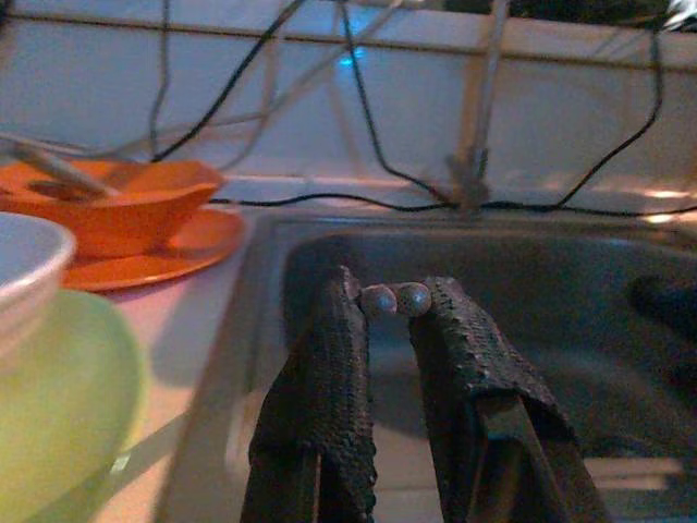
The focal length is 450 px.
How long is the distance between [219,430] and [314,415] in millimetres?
128

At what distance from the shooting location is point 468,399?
0.06 meters

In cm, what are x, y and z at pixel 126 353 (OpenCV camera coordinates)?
(-10.1, 4.1, 19.6)

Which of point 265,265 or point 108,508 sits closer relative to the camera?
point 108,508

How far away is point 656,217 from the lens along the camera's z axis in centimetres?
60.3

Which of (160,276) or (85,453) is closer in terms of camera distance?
(85,453)

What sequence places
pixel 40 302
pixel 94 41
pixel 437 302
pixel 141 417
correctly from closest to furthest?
pixel 437 302, pixel 40 302, pixel 141 417, pixel 94 41

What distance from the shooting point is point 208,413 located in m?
0.18

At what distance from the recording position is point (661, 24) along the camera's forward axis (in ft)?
1.70

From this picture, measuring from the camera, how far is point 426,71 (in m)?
0.51

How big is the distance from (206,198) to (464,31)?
1.169ft

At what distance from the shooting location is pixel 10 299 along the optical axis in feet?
0.39

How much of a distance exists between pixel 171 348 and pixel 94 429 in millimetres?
75

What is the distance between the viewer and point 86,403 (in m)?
0.17

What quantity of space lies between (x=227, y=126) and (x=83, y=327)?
360 mm

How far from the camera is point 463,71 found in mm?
518

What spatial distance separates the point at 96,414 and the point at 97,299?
9.4 cm

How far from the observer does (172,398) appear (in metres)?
0.19

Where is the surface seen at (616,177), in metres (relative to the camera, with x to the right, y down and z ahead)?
(0.367, -0.118, 0.600)

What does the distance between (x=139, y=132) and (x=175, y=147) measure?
0.140 feet

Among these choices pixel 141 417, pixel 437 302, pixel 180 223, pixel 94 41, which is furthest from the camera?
pixel 94 41

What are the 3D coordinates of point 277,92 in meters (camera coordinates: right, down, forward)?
(-0.086, -0.197, 0.506)

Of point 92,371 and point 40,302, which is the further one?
point 92,371
